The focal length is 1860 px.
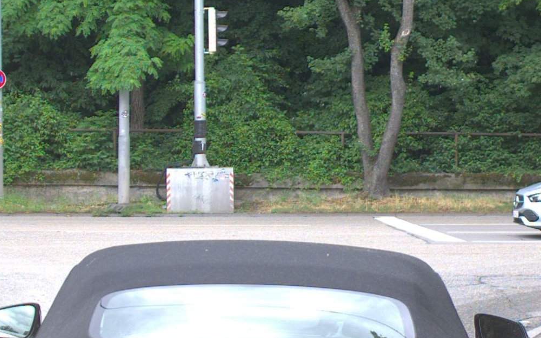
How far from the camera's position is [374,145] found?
133ft

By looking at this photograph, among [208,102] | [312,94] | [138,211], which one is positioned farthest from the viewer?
[312,94]

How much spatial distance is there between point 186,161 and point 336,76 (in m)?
5.01

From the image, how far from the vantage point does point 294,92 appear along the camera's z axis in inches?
1726

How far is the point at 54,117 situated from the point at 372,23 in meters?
7.29

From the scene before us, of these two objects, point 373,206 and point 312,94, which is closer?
point 373,206

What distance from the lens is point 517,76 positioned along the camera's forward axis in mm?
43531

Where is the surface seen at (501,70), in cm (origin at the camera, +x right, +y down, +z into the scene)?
(549, -233, 4437)

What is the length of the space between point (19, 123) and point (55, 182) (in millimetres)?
1533

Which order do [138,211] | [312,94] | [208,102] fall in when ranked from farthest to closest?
[312,94] → [208,102] → [138,211]

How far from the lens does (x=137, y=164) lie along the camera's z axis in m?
39.8

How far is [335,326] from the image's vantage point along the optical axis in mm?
5319

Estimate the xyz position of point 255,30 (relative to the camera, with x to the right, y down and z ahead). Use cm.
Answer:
(-37, -323, 4361)

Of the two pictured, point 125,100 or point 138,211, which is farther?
point 125,100

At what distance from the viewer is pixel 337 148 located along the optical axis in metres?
41.3

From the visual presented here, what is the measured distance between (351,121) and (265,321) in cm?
3684

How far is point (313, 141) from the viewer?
41.2 metres

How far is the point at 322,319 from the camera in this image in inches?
213

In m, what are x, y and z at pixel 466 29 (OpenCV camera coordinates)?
(4.40, -3.12, 41.80)

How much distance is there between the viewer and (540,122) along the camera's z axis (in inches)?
1624

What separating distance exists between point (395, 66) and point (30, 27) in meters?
10.6

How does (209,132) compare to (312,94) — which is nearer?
(209,132)

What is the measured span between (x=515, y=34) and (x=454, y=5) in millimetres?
1581
